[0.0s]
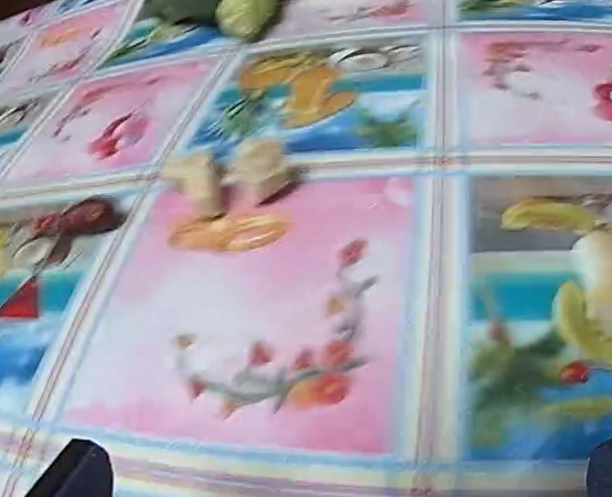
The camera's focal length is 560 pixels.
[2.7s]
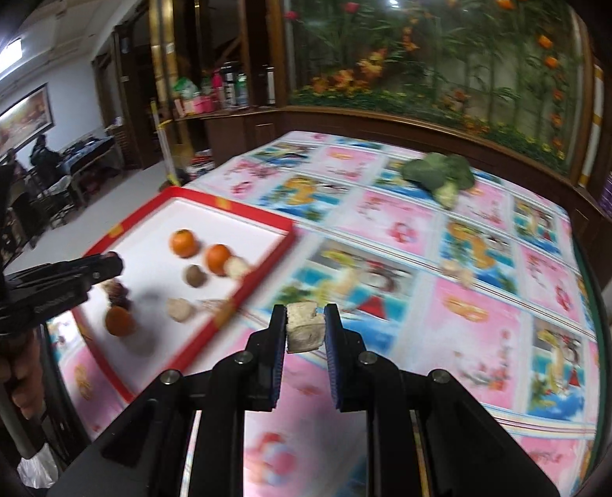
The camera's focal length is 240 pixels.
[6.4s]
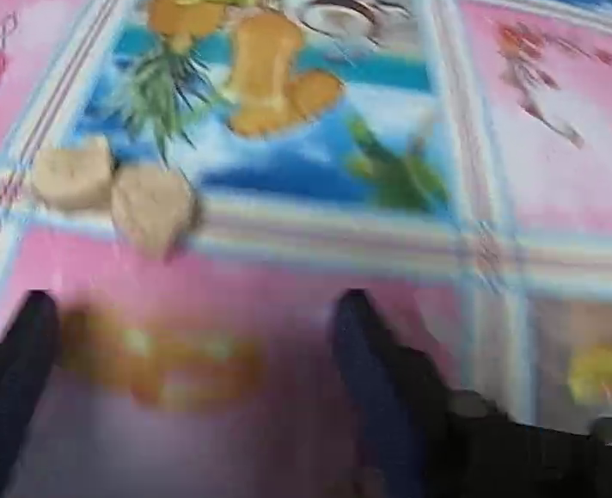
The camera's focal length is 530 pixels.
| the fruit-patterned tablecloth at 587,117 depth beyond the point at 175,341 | 0.065m. |
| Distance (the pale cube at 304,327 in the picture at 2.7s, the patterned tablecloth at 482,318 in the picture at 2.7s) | 0.212m. |
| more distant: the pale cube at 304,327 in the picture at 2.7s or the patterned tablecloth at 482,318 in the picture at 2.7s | The patterned tablecloth. |
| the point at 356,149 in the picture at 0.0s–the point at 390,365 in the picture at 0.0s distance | 0.121m. |
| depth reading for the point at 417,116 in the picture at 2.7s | 1.020m. |
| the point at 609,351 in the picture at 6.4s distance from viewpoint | 0.142m. |
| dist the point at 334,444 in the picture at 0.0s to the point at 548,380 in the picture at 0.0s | 0.069m. |
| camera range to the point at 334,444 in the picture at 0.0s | 0.162m. |
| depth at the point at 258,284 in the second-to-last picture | 0.249m. |
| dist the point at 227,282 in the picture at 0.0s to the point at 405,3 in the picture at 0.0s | 0.274m. |
